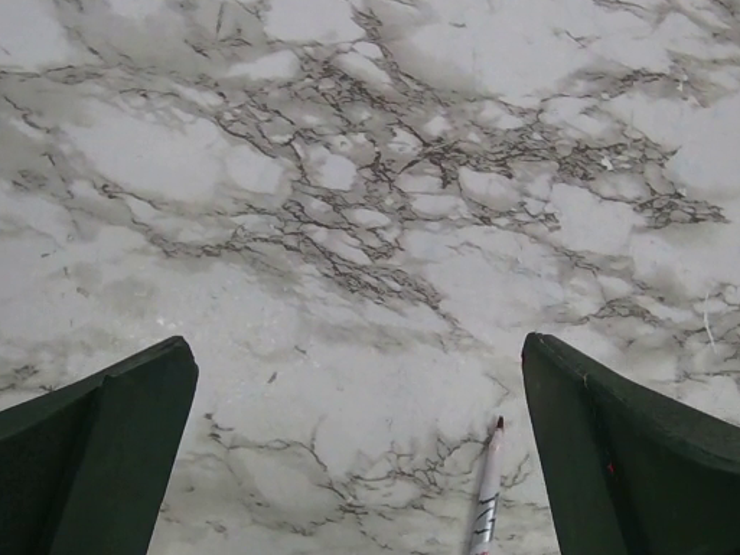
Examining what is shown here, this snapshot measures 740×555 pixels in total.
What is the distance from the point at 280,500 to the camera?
0.908ft

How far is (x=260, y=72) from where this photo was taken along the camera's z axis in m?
0.320

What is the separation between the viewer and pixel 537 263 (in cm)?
32.7

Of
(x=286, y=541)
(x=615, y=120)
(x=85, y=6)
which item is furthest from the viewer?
(x=615, y=120)

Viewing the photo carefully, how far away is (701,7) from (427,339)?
1.037 ft

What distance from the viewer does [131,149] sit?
298mm

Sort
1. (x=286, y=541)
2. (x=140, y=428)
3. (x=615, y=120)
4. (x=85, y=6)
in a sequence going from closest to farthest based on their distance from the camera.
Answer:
(x=140, y=428)
(x=286, y=541)
(x=85, y=6)
(x=615, y=120)

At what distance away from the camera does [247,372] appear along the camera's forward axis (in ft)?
0.939

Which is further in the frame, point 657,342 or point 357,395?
point 657,342

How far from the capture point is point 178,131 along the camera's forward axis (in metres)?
0.304

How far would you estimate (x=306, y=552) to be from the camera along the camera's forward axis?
0.274m

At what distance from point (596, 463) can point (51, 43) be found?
0.331 meters

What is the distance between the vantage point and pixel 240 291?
294 mm

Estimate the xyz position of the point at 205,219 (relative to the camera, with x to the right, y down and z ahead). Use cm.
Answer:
(-8.6, -3.0, 29.8)

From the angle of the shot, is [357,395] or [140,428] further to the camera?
[357,395]

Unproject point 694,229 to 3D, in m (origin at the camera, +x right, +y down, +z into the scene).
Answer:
(0.207, -0.030, 0.352)

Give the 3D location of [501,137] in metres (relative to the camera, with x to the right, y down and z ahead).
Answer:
(0.079, -0.085, 0.340)

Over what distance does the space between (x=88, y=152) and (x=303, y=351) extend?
15.1cm

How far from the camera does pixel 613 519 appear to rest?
0.306ft

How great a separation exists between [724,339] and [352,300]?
23.2cm

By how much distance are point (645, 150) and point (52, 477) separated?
0.370m

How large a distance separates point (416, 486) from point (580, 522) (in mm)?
192

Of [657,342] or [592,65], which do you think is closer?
[657,342]
